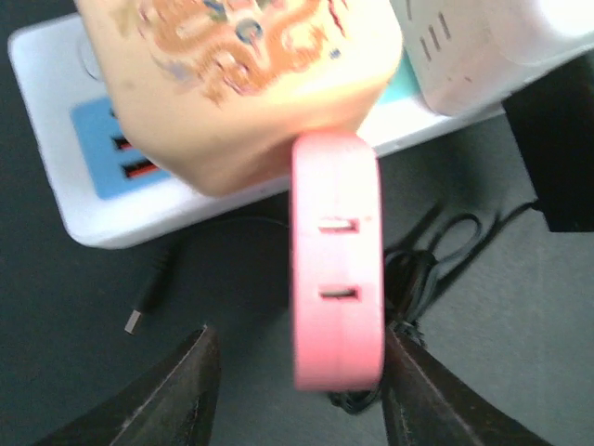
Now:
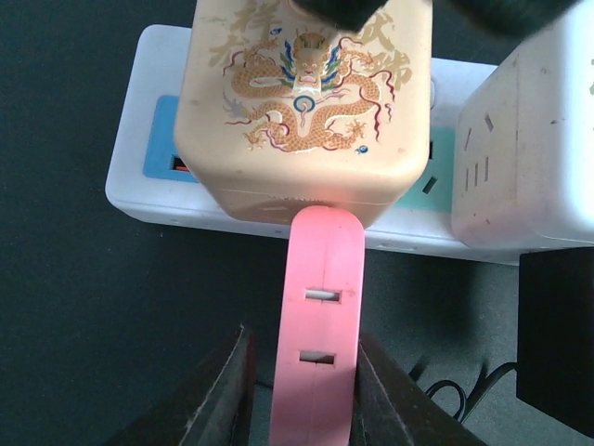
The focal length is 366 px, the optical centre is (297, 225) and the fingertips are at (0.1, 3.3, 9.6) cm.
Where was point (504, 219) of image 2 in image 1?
[485, 67]
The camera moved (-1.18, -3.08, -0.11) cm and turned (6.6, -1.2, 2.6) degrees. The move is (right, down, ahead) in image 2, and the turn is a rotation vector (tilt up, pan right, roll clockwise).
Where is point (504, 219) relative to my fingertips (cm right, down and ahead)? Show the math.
In image 1: (485, 67)
Lens distortion: small
Corrected for the turn = (485, 67) rotated by (-6.6, 1.2, -2.6) degrees = (480, 105)
Shift in y = 105 - 219 = -114 px
Pixels from centre = 105 - 225 = -120 px
Depth = (focal length * move down - pixels from centre * move ahead) / shift = (366 * (-3.08) - (-120) * (-0.11)) / (-114) = (-1127.28 - 13.2) / (-114) = -1140.48 / (-114) = 10.0 cm
Right of the camera = (x - centre x) * depth / focal length = (504 - 297) * 10.0 / 366 = 5.7 cm
Down from the camera = (y - centre y) * depth / focal length = (219 - 225) * 10.0 / 366 = -0.2 cm
Offset = (right, down, depth) - fingertips = (5.7, -0.2, 10.0) - (0.1, 3.3, 9.6) = (5.6, -3.5, 0.4) cm
Would the fingertips close on that exact spot? no
